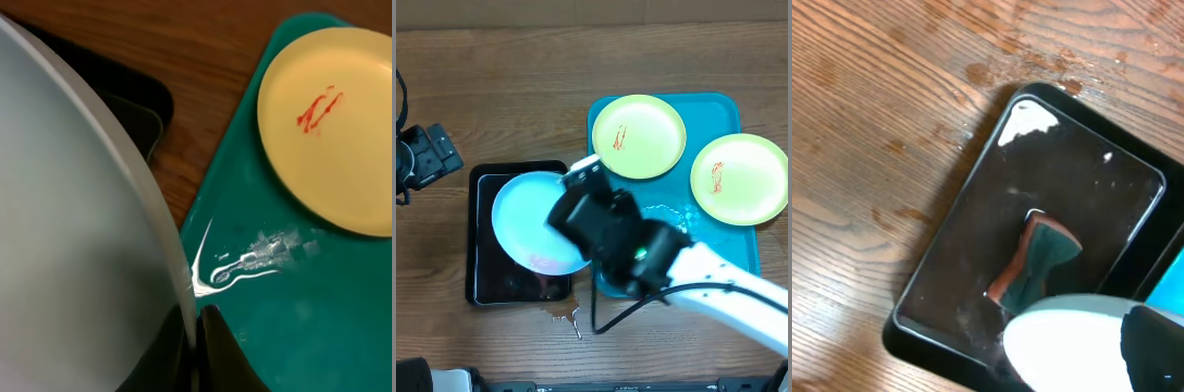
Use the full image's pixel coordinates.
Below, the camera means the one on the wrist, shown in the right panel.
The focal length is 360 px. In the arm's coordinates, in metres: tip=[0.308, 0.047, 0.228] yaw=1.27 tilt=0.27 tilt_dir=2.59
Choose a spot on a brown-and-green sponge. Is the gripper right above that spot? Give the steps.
Brown-and-green sponge: at (1038, 256)
Spot straight below the gripper: (933, 183)
Offset right in the picture ~ 0.098 m
Offset up in the picture ~ -0.067 m
Picture right, in the arm's axes = (cos(yaw), sin(yaw)) = (cos(1.27), sin(1.27)) = (0.296, 0.955)
Picture up, in the arm's axes = (-sin(yaw), cos(yaw)) = (-0.955, 0.296)
Move = offset right * picture right + offset up * picture up = 0.098 * (0.296, 0.955) + (-0.067) * (-0.955, 0.296) = (0.093, 0.074) m
Goal = tip + move = (0.308, 0.047) + (0.093, 0.074) = (0.401, 0.121) m
Length of the move = sqrt(0.093**2 + 0.074**2) = 0.119 m
Lined up (within 0.02 m)? 0.119 >= 0.02, so no
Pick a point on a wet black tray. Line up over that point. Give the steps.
Wet black tray: at (951, 274)
Spot straight below the gripper: (933, 183)
Offset right in the picture ~ 0.018 m
Offset up in the picture ~ -0.088 m
Picture right, in the arm's axes = (cos(yaw), sin(yaw)) = (cos(1.27), sin(1.27)) = (0.296, 0.955)
Picture up, in the arm's axes = (-sin(yaw), cos(yaw)) = (-0.955, 0.296)
Move = offset right * picture right + offset up * picture up = 0.018 * (0.296, 0.955) + (-0.088) * (-0.955, 0.296) = (0.089, -0.009) m
Goal = tip + move = (0.308, 0.047) + (0.089, -0.009) = (0.397, 0.038) m
Length of the move = sqrt(0.089**2 + (-0.009)**2) = 0.089 m
Lined up to begin with (within 0.02 m)? 0.089 >= 0.02, so no
